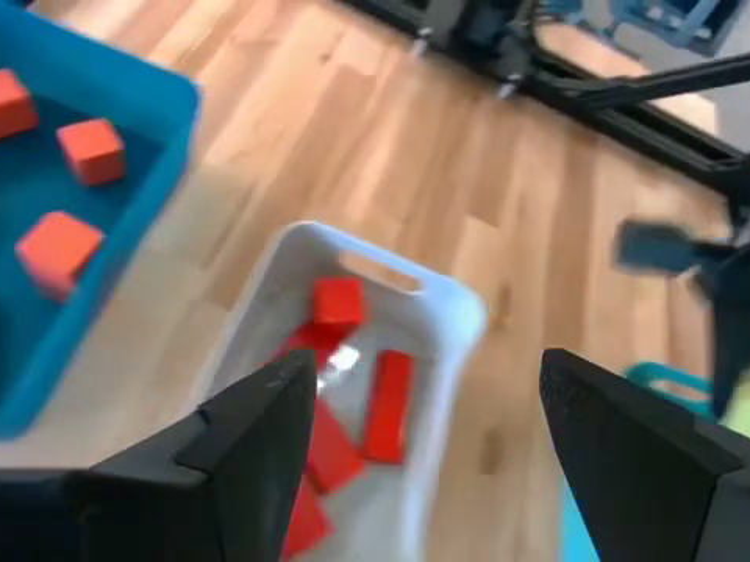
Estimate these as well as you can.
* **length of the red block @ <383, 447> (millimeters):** 73
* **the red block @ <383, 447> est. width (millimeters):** 26
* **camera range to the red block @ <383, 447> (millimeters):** 327
